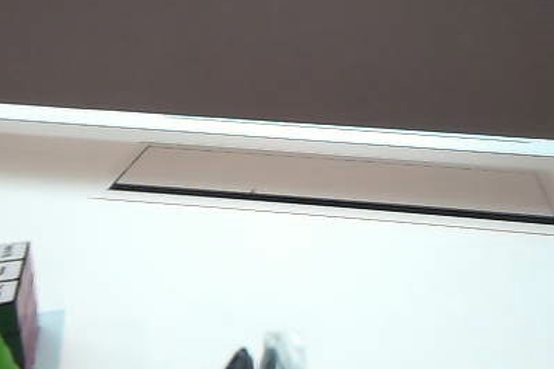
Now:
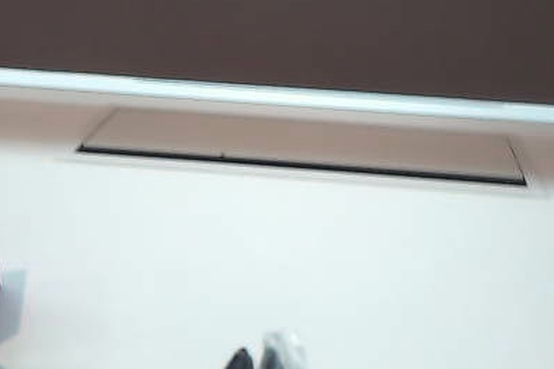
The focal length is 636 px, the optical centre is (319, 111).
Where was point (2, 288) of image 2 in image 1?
[41, 329]
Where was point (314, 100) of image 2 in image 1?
[343, 136]
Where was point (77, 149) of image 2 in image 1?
[111, 186]
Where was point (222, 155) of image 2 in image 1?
[252, 192]
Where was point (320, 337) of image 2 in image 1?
out of view
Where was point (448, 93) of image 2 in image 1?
[476, 129]
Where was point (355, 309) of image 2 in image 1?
[391, 352]
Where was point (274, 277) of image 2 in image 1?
[308, 318]
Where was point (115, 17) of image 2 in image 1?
[149, 56]
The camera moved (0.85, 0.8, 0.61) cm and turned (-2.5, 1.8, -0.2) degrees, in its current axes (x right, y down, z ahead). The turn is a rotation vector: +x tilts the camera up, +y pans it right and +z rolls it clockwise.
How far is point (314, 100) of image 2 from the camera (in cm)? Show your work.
Match in image 1: (343, 136)
Lens distortion: small
Corrected for the turn = (343, 136) rotated by (2.5, -1.8, 0.2) degrees = (323, 108)
Shift in x = 323 - 314 = 9 px, too small to triangulate
Estimated depth ≈ 64.2 cm
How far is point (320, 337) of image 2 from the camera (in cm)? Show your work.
Match in image 1: out of view, so can't triangulate
Estimated depth ≈ 34.5 cm
